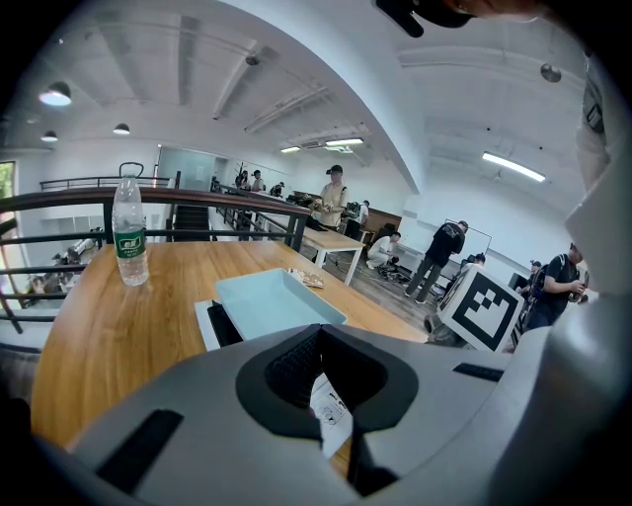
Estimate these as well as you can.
<question>Along the optical axis, what's the offset from the pan near (273, 302) to the spot at (242, 225)?</question>
<answer>2.04 metres.</answer>
<question>Depth-wise, how much farther is the spot at (328, 287) than the spot at (362, 318)?</question>
<answer>0.14 metres.</answer>
<question>Roughly how much farther back than the spot at (352, 287) is the spot at (351, 143)?</question>
<answer>0.95 metres.</answer>
<question>The spot at (255, 146) is less than 8.1 metres from camera, true? Answer yes or no.</question>
<answer>Yes.</answer>
<question>Estimate how far from the lens the spot at (186, 314) is.</question>
<answer>0.28 metres.</answer>
<question>how far apart the spot at (242, 225) and the pan near (273, 302)</question>
<answer>2.41 metres.</answer>
